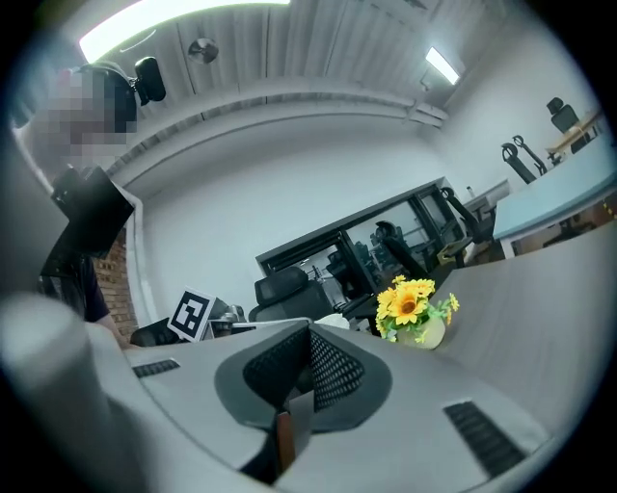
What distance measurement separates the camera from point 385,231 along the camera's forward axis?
1021 mm

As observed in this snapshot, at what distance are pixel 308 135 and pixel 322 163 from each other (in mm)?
548

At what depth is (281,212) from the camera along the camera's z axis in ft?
4.330

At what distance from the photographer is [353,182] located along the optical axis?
1.544 meters

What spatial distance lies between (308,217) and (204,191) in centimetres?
111.0

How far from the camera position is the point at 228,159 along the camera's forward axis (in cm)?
139.6

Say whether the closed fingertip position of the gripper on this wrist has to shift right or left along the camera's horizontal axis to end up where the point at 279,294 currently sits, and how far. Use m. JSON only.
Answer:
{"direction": "left", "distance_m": 0.174}

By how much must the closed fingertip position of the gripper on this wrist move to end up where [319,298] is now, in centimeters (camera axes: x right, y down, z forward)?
(8.8, 31.4, 85.3)

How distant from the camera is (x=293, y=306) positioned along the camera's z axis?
34.61 inches

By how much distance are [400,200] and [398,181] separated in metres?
0.407

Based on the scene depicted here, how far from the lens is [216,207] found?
4.060 feet

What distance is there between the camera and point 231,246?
1164 mm

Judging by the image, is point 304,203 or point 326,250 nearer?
point 304,203

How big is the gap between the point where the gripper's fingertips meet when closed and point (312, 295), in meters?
0.903

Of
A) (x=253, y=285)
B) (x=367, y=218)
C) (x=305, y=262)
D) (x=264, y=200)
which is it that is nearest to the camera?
(x=253, y=285)

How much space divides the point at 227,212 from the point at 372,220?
5.594 ft

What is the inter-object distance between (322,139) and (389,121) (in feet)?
6.069

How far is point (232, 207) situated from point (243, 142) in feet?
3.067

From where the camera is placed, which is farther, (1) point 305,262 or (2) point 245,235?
(1) point 305,262

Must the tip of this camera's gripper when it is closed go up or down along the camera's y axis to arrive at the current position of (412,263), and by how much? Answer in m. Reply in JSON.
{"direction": "down", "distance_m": 0.067}

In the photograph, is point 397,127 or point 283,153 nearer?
point 283,153

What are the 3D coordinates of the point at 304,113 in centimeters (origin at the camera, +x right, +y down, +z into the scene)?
(-3.4, -126.8, 109.4)

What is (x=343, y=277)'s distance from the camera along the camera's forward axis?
158.1 cm

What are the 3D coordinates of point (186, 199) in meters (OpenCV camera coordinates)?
(-1.259, -0.479, 1.208)

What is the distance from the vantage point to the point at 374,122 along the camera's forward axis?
203.9 centimetres

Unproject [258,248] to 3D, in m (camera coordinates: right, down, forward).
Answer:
(-0.417, 0.027, 1.197)

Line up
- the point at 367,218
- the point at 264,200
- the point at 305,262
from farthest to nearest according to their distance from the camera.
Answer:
the point at 367,218 > the point at 305,262 > the point at 264,200
